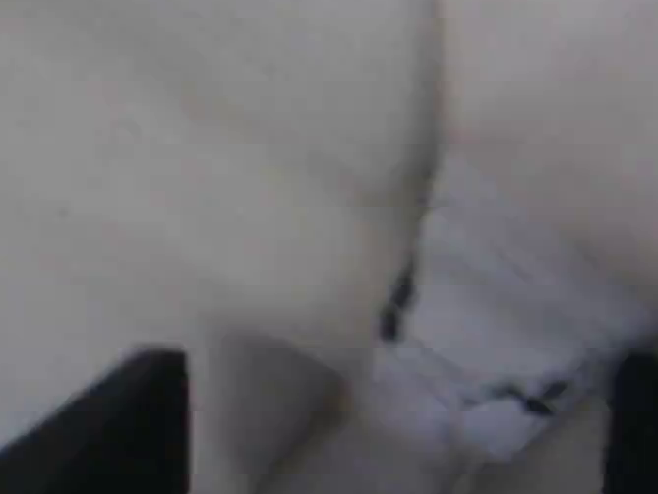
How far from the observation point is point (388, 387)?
12.7 cm

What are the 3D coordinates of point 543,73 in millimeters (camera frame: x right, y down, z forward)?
(28, -23, 114)

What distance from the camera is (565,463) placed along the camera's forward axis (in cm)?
12.3

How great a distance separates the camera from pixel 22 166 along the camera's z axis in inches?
5.58

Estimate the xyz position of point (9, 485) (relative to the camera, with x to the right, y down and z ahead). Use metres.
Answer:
(-0.029, 0.021, 0.082)

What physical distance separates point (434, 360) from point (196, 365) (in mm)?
39

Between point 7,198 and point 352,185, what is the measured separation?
57mm

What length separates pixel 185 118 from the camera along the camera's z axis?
131mm

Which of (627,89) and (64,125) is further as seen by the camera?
(64,125)

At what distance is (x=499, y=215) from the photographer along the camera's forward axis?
0.12m

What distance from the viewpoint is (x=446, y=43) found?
0.384 ft

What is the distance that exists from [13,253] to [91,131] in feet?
0.08

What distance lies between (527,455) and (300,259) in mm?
43

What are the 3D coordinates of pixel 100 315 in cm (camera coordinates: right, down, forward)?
(-3.6, 1.1, 14.3)

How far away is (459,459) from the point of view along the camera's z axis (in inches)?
4.94

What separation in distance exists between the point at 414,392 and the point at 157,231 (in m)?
0.05

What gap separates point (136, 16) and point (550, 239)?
0.07m

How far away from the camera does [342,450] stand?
0.432 feet

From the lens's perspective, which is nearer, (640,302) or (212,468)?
(640,302)

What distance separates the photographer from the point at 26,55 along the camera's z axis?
0.451 feet

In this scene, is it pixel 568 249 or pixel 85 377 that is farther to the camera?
pixel 85 377
